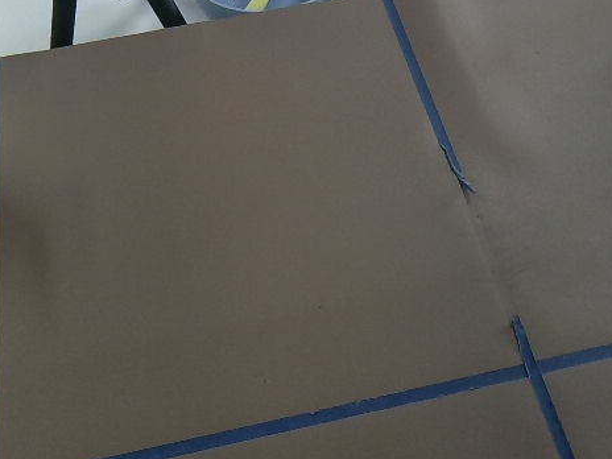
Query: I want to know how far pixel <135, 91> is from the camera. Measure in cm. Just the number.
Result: 57.3
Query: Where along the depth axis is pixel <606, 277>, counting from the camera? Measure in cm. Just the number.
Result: 49.1
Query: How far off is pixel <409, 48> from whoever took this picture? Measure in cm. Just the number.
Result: 59.3
